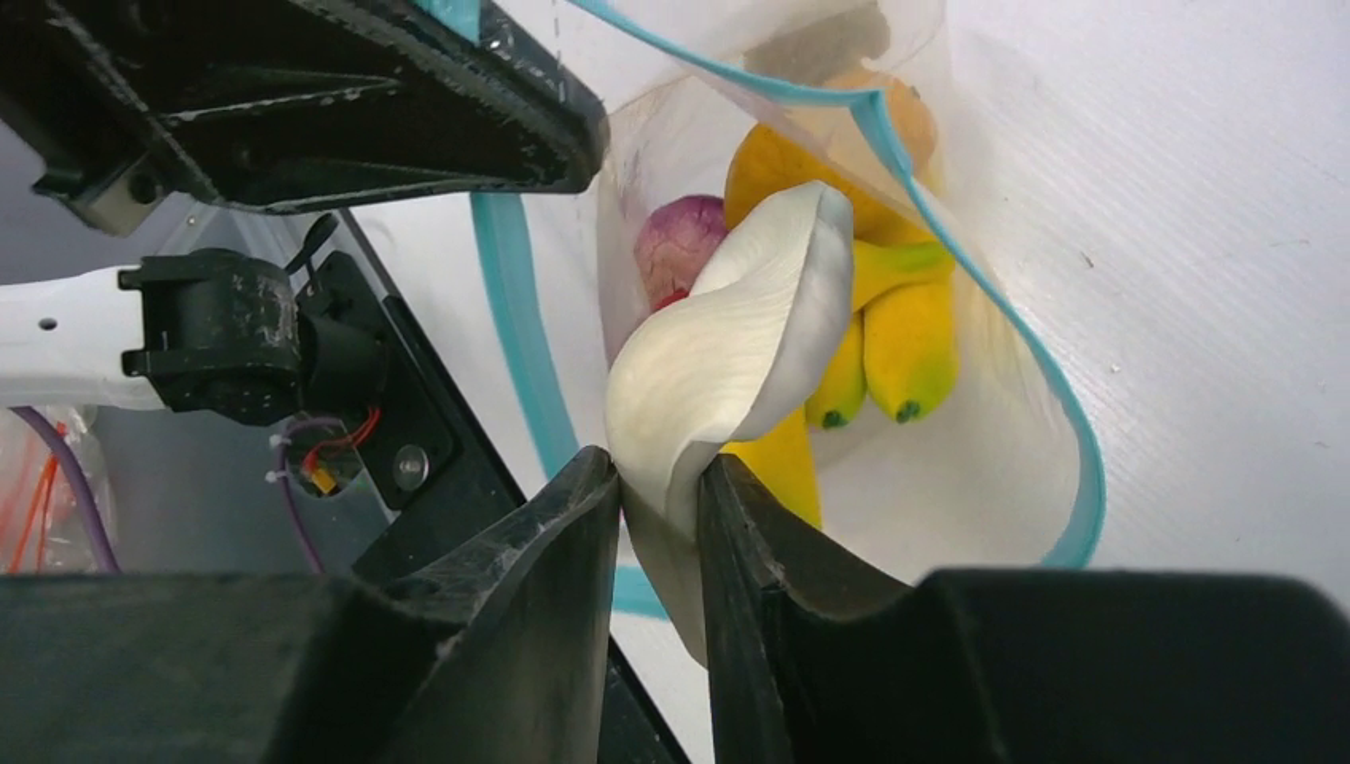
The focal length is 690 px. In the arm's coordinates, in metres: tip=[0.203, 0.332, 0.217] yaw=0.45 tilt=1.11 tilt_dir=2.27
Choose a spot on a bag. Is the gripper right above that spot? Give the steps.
Bag: pixel (968, 486)
Where the gripper would land: (851, 487)
Offset right in the picture ~ 0.053 m
Offset up in the picture ~ 0.000 m
Picture right, in the arm's axes = (cos(yaw), sin(yaw)) = (cos(0.45), sin(0.45)) = (0.900, 0.435)
Picture up, in the arm's axes = (-sin(yaw), cos(yaw)) = (-0.435, 0.900)
Move = offset right * picture right + offset up * picture up = 0.053 * (0.900, 0.435) + 0.000 * (-0.435, 0.900) = (0.048, 0.023) m
New position = tip + move = (0.203, 0.332) + (0.048, 0.023) = (0.251, 0.355) m
Distance to move = sqrt(0.048**2 + 0.023**2) = 0.053 m
Lined up (within 0.02 m)? 0.053 >= 0.02, so no
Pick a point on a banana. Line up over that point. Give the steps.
Banana: pixel (911, 362)
Where the gripper would land: (851, 487)
Offset right in the picture ~ 0.039 m
Offset up in the picture ~ 0.044 m
Picture right, in the arm's axes = (cos(yaw), sin(yaw)) = (cos(0.45), sin(0.45)) = (0.900, 0.435)
Picture up, in the arm's axes = (-sin(yaw), cos(yaw)) = (-0.435, 0.900)
Move = offset right * picture right + offset up * picture up = 0.039 * (0.900, 0.435) + 0.044 * (-0.435, 0.900) = (0.016, 0.057) m
New position = tip + move = (0.203, 0.332) + (0.016, 0.057) = (0.219, 0.389) m
Distance to move = sqrt(0.016**2 + 0.057**2) = 0.059 m
Lined up before the move (within 0.02 m)? 0.059 >= 0.02, so no
